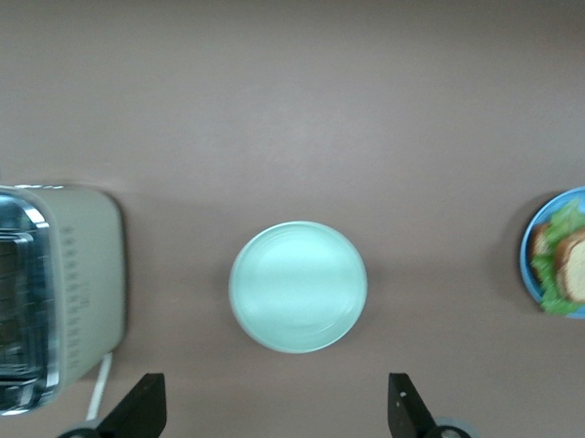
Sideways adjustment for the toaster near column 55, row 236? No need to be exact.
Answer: 10 in to the left
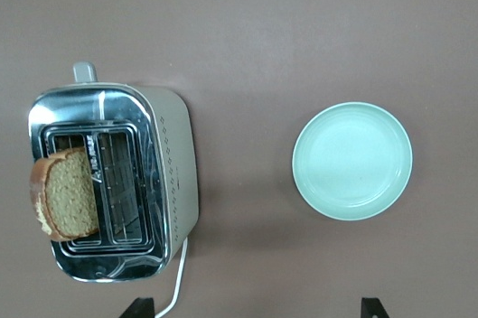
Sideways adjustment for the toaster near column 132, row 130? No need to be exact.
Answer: 6 in to the left
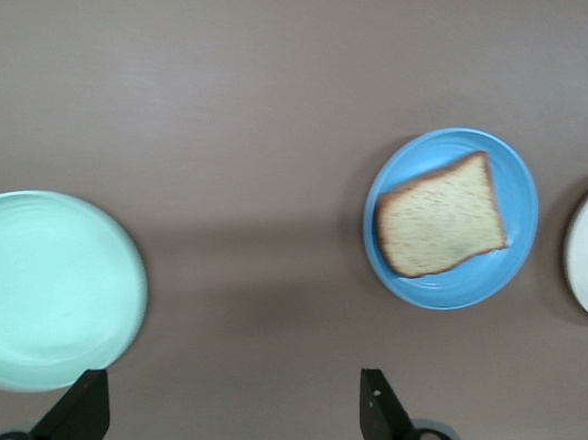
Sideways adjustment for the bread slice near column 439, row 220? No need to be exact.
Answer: 8 in to the right
